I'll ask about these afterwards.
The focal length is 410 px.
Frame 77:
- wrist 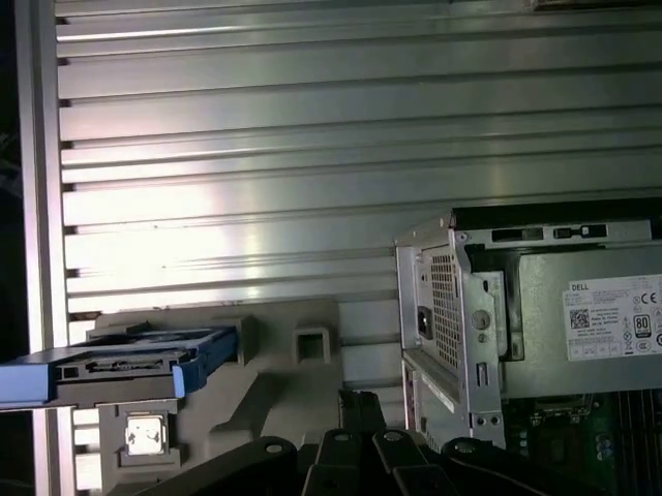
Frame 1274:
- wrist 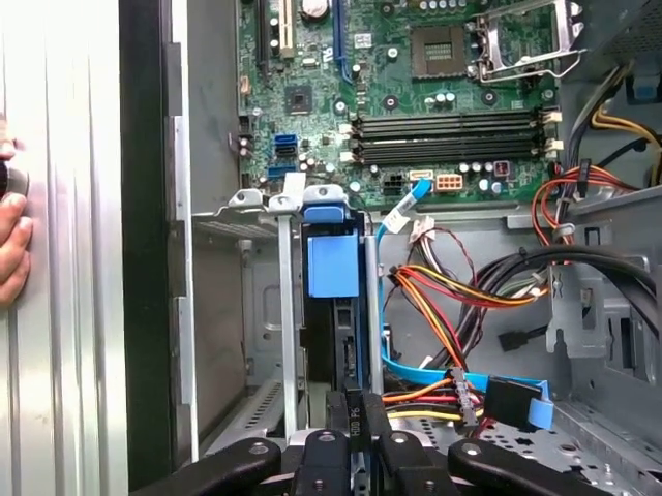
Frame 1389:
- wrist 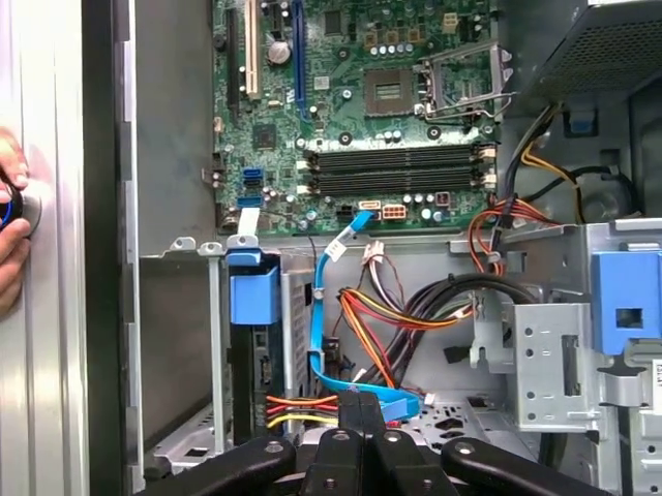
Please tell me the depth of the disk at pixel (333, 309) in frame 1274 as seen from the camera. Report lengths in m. 0.180 m
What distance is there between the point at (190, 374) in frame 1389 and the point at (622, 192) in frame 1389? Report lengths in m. 0.372 m
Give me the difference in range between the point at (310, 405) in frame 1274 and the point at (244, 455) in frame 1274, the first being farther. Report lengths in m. 0.079 m
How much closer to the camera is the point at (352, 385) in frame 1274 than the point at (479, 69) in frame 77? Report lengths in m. 0.215 m
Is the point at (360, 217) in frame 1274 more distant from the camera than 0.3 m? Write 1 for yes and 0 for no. 0
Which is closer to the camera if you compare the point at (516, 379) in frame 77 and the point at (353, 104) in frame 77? the point at (516, 379) in frame 77
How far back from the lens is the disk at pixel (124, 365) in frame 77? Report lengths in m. 0.217 m
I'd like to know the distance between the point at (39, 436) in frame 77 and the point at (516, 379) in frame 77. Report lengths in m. 0.404 m
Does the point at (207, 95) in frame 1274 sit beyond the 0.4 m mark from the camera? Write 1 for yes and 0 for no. 0
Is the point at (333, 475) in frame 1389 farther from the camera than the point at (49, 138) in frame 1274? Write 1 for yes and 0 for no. 0
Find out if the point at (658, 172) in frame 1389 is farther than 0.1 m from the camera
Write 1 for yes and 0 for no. 1
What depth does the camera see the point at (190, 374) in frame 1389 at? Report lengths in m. 0.315 m
